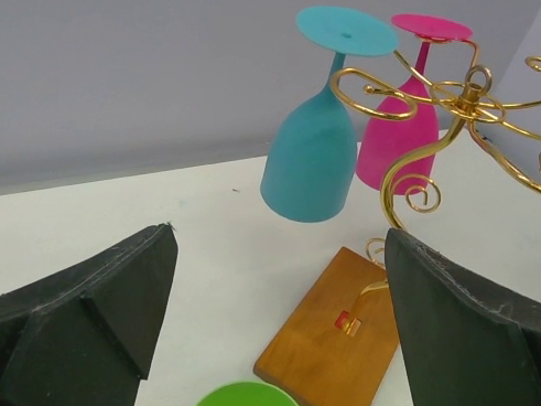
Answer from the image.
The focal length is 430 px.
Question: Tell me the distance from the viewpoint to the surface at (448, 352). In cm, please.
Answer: 8.9 cm

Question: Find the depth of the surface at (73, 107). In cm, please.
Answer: 59.8 cm

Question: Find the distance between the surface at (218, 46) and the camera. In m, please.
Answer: 0.615 m

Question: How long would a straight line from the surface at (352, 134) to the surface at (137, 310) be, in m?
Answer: 0.275 m

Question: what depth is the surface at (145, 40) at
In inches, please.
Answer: 22.4 in

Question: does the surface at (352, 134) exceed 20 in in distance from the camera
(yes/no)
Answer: no

